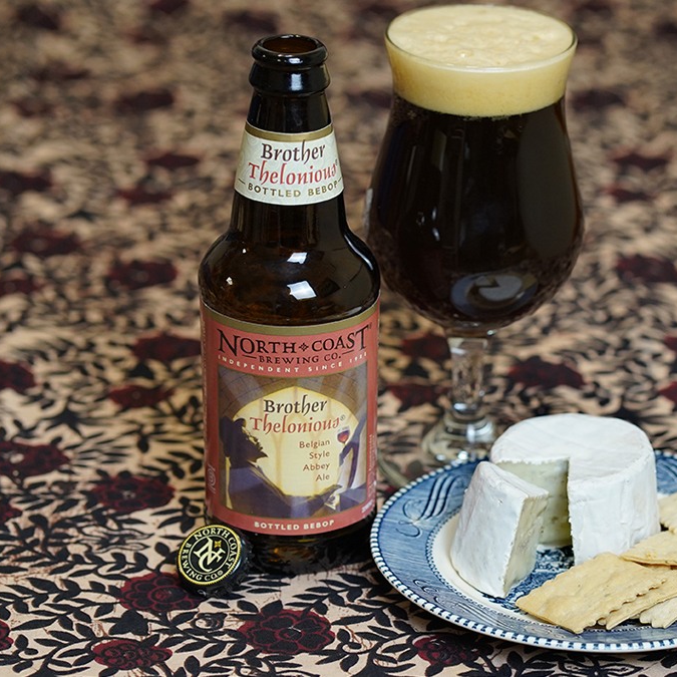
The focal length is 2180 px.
Depth to the bottle body label seen at 291,424, please.
32.4 in.
Let me know whether the cracker seen at 588,592 is farther from the camera than 70 in. Reply YES or NO.
NO.
How far is the blue and white plate seen at 476,611 from where the picture was taken?
32.0 in.
50 in: is the beer bottle seen at 289,335 farther than that from the camera? Reply YES or NO.
NO.
please estimate depth for the surface at 319,293
32.1 in.
depth of the surface at 555,148
34.6 in.
please estimate depth for the surface at 591,436
33.8 in.
Find the depth of the surface at 371,525.
34.4 in.
